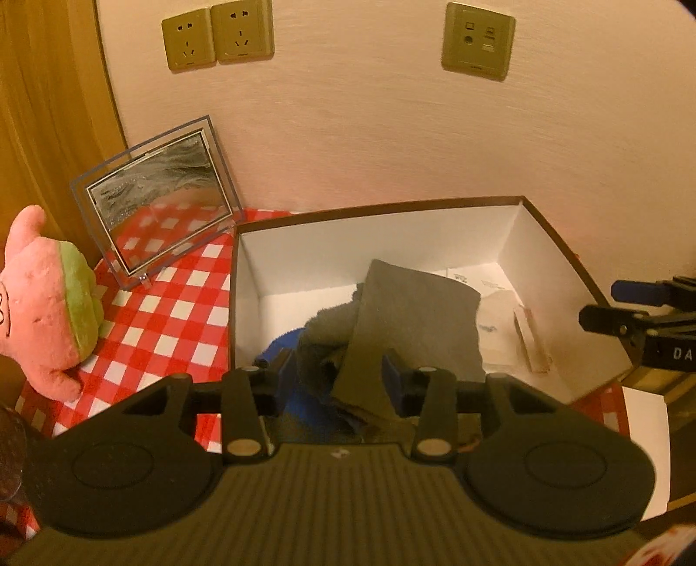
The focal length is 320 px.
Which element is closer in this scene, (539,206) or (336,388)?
(336,388)

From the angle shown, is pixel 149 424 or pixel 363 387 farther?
pixel 363 387

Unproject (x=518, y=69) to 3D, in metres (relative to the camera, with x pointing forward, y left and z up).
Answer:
(0.293, -0.221, 0.254)

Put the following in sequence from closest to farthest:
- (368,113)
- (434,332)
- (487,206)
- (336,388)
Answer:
1. (336,388)
2. (434,332)
3. (487,206)
4. (368,113)

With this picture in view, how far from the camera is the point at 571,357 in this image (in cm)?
28.4

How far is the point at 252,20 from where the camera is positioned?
302 mm

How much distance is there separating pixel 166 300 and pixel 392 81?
40.5 cm

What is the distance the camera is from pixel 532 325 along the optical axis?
13.77 inches

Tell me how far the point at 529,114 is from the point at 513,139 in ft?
0.144

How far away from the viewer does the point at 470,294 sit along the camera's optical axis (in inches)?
13.74

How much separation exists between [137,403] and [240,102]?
43.6cm

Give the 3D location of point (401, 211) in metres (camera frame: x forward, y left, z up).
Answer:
(0.332, -0.065, 0.068)

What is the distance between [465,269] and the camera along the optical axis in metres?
0.418

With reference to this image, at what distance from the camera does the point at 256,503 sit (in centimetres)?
4.4

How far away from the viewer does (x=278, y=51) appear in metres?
0.336

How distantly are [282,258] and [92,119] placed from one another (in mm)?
407

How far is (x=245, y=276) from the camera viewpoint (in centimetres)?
30.8

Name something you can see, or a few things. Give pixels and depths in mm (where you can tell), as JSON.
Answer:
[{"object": "box", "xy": [513, 244], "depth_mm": 381}, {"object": "pink plush toy", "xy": [48, 305]}, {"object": "dark towel", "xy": [322, 335], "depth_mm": 276}, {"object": "red checked cloth", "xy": [170, 305], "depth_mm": 383}, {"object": "grey cloth", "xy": [413, 322], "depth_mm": 315}, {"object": "small packet", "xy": [533, 340], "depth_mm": 333}]
